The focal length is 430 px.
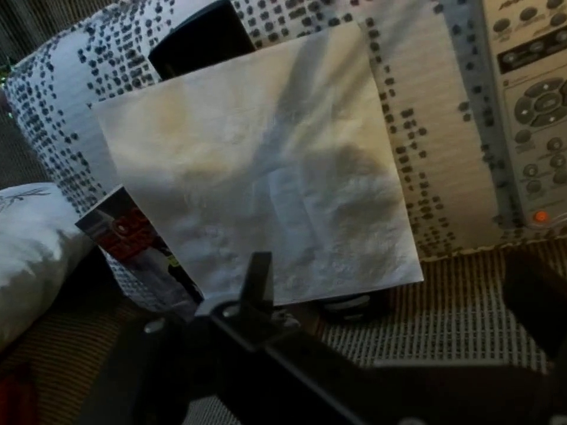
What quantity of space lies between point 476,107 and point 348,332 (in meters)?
0.182

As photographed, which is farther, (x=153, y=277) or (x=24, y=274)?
(x=24, y=274)

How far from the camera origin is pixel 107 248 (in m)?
0.340

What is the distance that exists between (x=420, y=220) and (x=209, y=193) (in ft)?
0.452

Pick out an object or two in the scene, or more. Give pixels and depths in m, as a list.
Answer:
- grey remote (556, 135): 0.217 m
- pale cloth (259, 165): 0.265 m

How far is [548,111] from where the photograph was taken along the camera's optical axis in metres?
0.211

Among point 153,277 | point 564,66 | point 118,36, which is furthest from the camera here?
point 153,277

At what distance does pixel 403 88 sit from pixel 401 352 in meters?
0.173

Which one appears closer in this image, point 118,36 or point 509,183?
point 509,183

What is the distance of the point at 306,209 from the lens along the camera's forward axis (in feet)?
0.894

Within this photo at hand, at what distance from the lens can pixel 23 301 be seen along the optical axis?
16.98 inches

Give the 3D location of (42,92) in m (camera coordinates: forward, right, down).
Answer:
(0.348, -0.186, -0.093)

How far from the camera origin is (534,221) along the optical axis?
0.243 meters

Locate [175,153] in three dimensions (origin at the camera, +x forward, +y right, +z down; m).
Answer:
(0.268, -0.065, -0.036)

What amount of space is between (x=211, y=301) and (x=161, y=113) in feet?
0.481

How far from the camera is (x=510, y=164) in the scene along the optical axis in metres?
0.230

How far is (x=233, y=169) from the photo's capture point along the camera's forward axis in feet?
0.881

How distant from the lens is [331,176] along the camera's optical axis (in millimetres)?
259
